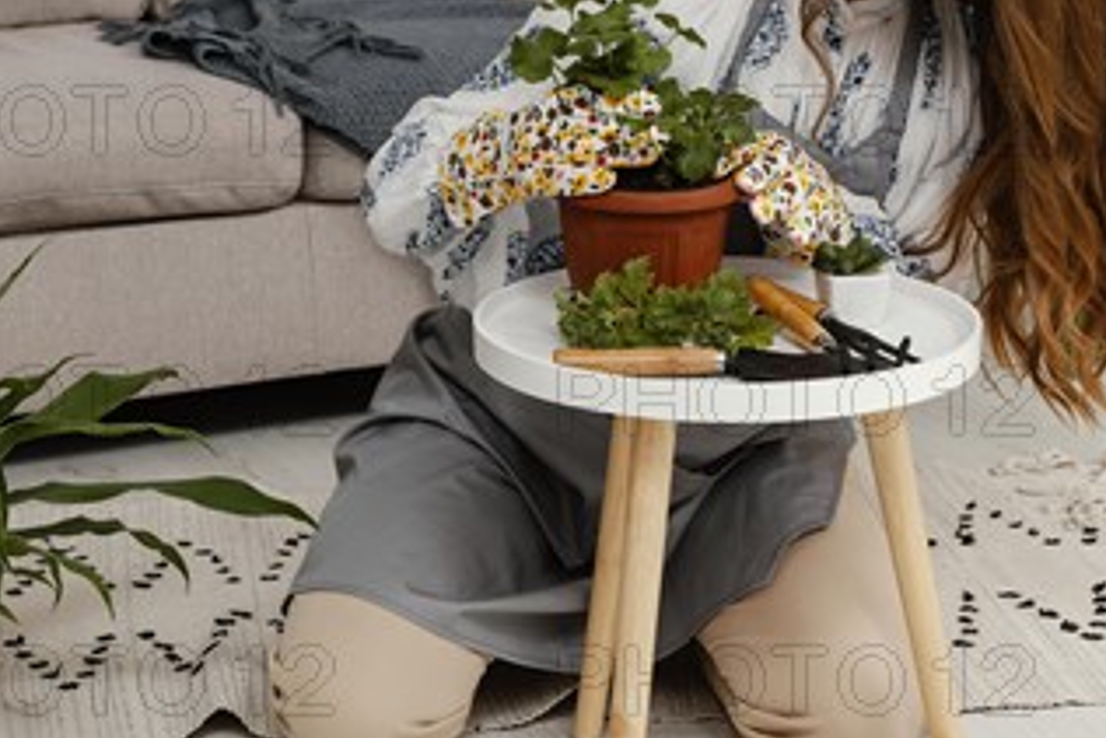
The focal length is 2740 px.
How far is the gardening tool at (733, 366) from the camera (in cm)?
222.1
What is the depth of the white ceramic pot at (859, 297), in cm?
235.7
